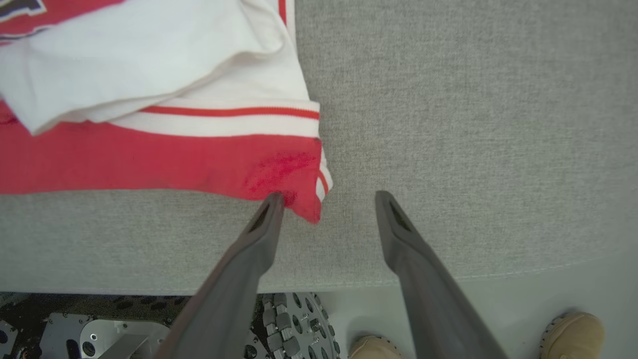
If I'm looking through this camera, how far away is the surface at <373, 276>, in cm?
About 14.4 centimetres.
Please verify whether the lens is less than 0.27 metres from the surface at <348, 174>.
Yep.
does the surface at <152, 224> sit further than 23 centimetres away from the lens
Nope.
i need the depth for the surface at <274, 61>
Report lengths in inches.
About 4.2 inches.
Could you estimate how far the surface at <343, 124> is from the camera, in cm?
About 12.6 centimetres.
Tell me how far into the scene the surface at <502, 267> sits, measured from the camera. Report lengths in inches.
About 5.6 inches.
